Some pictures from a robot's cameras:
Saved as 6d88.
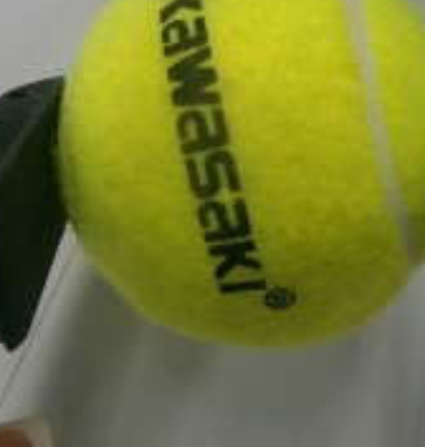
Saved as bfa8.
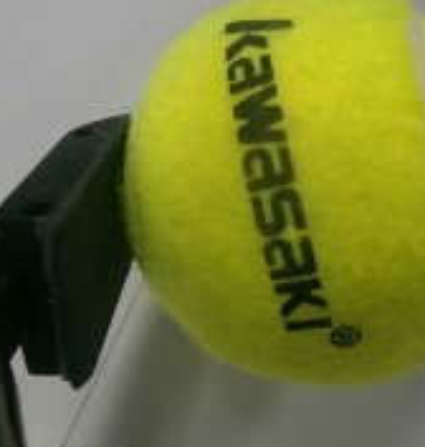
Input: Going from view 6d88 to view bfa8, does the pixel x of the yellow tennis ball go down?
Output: No.
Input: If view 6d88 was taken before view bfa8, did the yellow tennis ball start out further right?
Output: No.
